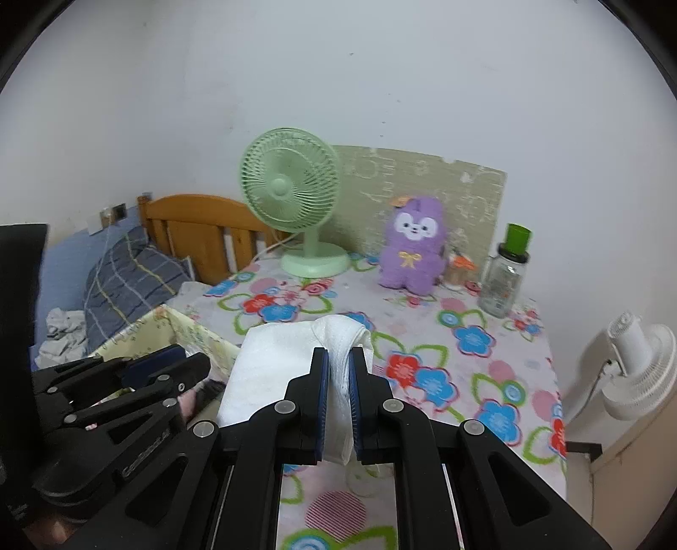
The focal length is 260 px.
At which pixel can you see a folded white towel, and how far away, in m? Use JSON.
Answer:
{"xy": [275, 364], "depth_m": 0.140}

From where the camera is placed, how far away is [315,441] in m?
0.069

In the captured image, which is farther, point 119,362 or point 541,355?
point 541,355

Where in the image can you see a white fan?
(639,372)

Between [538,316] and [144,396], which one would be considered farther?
[538,316]

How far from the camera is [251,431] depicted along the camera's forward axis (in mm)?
65

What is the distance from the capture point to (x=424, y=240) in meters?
0.511

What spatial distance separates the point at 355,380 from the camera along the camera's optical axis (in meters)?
0.096

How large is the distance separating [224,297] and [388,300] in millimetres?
339

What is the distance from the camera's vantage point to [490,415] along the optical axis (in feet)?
0.915

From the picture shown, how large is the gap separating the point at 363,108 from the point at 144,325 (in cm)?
62.9

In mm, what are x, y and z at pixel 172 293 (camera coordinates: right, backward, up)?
(-617, -840, -15)

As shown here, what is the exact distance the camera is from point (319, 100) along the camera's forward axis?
21.27 inches

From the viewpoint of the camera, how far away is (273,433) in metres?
0.066

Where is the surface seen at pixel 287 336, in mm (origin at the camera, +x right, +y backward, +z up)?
(-28, -147, -27)

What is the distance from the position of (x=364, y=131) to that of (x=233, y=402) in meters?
0.622

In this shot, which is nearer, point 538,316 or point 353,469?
point 353,469

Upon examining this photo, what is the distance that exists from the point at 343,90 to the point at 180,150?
721mm

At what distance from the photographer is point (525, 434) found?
0.242 metres
